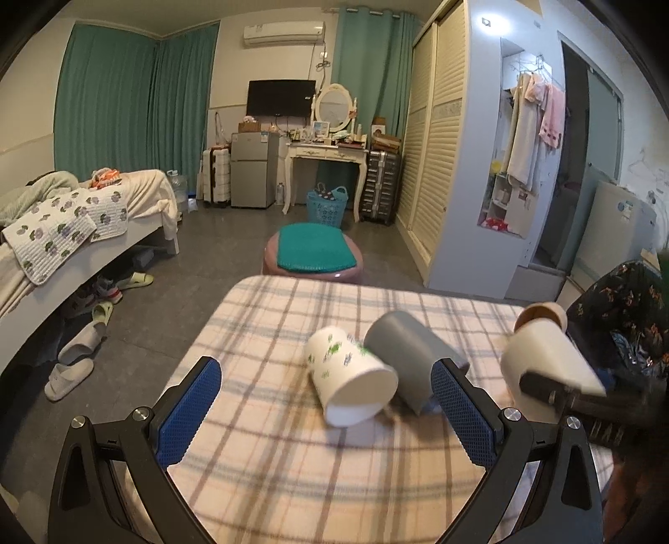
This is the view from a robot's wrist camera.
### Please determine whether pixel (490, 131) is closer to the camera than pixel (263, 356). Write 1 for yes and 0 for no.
0

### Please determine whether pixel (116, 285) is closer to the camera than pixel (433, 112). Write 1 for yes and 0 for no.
1

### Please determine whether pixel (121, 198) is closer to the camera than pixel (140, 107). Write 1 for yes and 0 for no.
1

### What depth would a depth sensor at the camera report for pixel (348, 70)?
Roughly 194.3 cm.

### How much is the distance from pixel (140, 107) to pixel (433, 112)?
I get 331.2 cm.

